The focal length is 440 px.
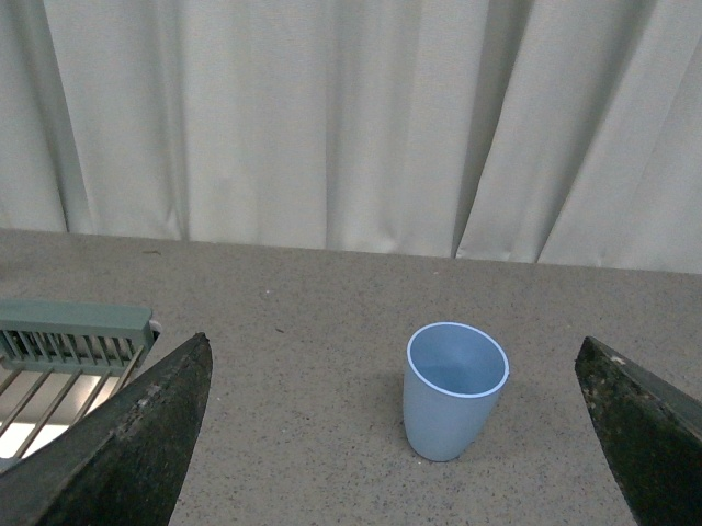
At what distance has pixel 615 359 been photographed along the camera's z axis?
0.09 metres

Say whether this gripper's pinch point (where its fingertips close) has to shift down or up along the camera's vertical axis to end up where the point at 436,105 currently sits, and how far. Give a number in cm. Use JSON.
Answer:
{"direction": "up", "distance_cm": 22.1}

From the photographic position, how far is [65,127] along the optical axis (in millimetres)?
580

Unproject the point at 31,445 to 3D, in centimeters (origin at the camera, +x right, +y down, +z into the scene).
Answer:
(-29.5, 16.3, 40.1)

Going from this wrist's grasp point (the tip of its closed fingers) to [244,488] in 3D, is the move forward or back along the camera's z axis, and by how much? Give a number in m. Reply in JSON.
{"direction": "forward", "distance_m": 0.247}

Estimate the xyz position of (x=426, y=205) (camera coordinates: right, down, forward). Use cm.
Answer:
(10.5, -8.9, 60.9)

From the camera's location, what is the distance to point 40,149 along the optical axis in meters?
0.59

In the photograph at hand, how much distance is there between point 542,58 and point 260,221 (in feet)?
1.36

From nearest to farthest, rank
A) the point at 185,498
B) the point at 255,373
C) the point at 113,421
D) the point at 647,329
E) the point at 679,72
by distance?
the point at 113,421 → the point at 185,498 → the point at 255,373 → the point at 679,72 → the point at 647,329

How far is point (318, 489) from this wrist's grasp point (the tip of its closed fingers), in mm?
297

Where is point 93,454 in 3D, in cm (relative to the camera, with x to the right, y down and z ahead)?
(-3.7, 2.7, 6.3)

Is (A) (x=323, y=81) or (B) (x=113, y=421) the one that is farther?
(A) (x=323, y=81)

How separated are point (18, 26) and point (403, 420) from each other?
625mm

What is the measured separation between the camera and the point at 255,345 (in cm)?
48.2

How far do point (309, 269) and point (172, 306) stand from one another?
0.607ft

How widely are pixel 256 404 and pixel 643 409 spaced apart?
1.247ft

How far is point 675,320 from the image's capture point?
22.43 inches

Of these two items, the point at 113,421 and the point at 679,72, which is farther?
the point at 679,72

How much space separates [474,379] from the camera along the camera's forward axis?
37.8 centimetres

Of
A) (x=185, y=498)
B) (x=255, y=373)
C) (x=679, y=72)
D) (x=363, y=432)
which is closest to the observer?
(x=185, y=498)

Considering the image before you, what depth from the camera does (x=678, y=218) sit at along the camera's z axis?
0.61m

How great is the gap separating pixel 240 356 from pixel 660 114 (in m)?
0.57

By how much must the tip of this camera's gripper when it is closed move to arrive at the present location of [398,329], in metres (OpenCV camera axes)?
(0.048, 0.049, 0.418)

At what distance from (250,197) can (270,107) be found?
132 millimetres

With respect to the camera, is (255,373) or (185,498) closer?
(185,498)

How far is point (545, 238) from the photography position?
651mm

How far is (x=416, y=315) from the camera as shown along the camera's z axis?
21.48 inches
